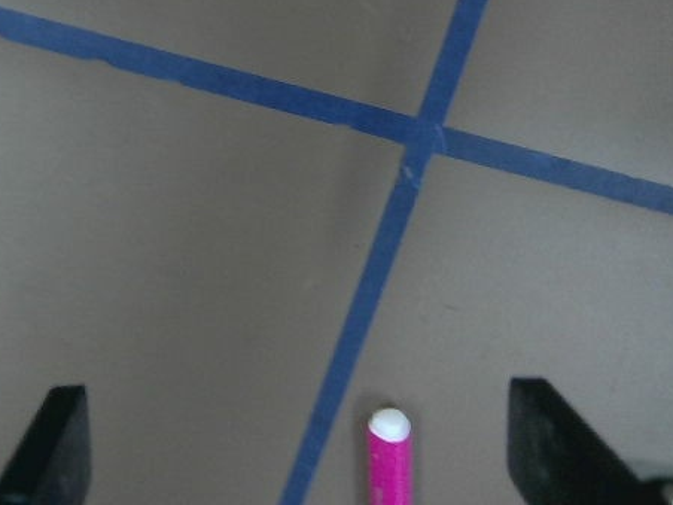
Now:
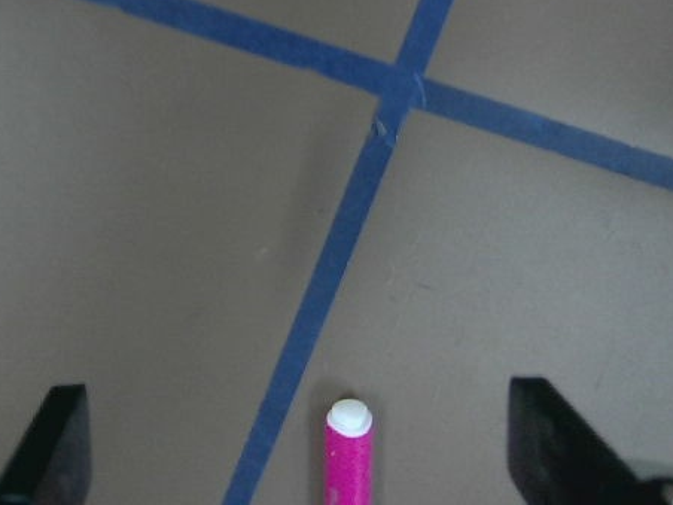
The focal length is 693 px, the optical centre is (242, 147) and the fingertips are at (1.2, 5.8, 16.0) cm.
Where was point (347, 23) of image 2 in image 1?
[374, 83]
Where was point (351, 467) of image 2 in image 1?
[392, 470]
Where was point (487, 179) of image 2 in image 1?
[503, 212]
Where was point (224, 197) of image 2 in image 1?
[272, 236]
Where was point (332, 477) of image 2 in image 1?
[376, 478]
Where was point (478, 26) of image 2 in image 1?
[489, 80]
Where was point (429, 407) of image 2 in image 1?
[460, 414]
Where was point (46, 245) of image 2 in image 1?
[120, 283]
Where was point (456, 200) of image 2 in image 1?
[476, 231]
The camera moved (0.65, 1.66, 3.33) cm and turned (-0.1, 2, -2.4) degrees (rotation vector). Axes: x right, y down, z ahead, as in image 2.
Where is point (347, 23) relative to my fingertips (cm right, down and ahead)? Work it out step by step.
Same point in image 1: (374, 83)
Lens distortion: small
With the camera's turn undone = (374, 83) rotated by (0.1, -2, 2.4) degrees = (352, 87)
Shift in y = 87 - 23 = 64 px
Pixels from centre = 87 - 147 = -60 px
Depth = (focal length * move down - pixels from centre * move ahead) / shift = (693 * 1.66 - (-60) * 3.33) / 64 = (1150.38 - (-199.8)) / 64 = 1350.18 / 64 = 21.1 cm
Right of the camera = (x - centre x) * depth / focal length = (347 - 242) * 21.1 / 693 = 3.2 cm
Down from the camera = (y - centre y) * depth / focal length = (23 - 147) * 21.1 / 693 = -3.8 cm
Offset = (right, down, depth) - fingertips = (3.2, -3.8, 21.1) - (1.2, 5.8, 16.0) = (2.0, -9.6, 5.1) cm
Between the fingers? no
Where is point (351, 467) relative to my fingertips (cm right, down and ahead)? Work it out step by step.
Same point in image 1: (392, 470)
Lens distortion: small
With the camera's turn undone = (392, 470) rotated by (0.1, -2, 2.4) degrees = (353, 472)
Shift in y = 472 - 467 = 5 px, too small to triangulate
Depth by eye ~ 23.3 cm
Right of the camera = (x - centre x) * depth / focal length = (351 - 242) * 23.3 / 693 = 3.7 cm
Down from the camera = (y - centre y) * depth / focal length = (467 - 147) * 23.3 / 693 = 10.8 cm
Offset = (right, down, depth) - fingertips = (3.7, 10.8, 23.3) - (1.2, 5.8, 16.0) = (2.5, 5.0, 7.3) cm
Between the fingers? no
